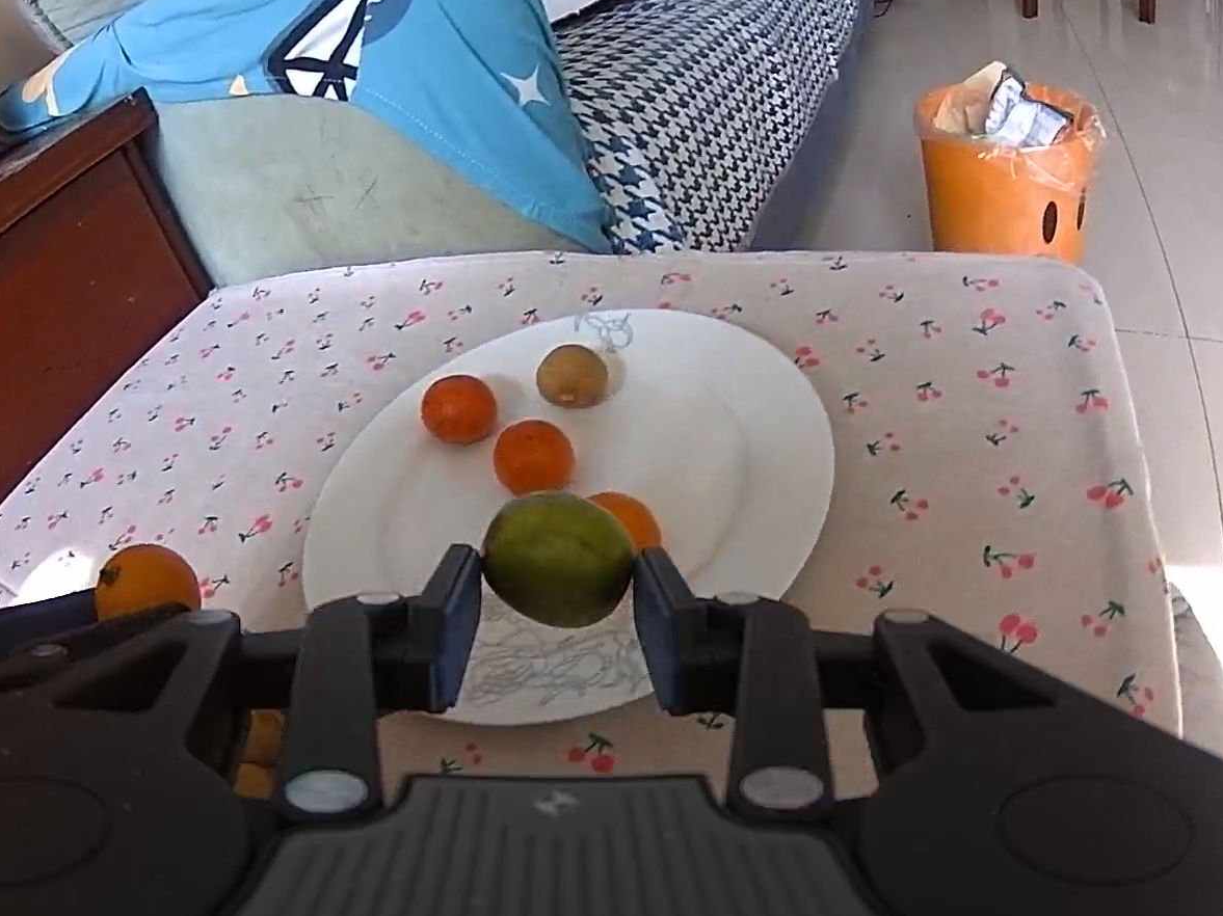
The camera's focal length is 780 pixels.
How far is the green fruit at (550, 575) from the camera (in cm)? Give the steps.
True size ~ 2.4 cm
Edges: (533, 619), (581, 498)
Size in the image = sqrt((581 - 533)**2 + (619 - 498)**2) = 130 px
Depth = focal length * true size / size in the image = 780 * 2.4 / 130 = 14.4 cm
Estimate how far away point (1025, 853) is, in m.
0.043
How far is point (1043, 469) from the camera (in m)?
0.234
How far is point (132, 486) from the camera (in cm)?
38.6
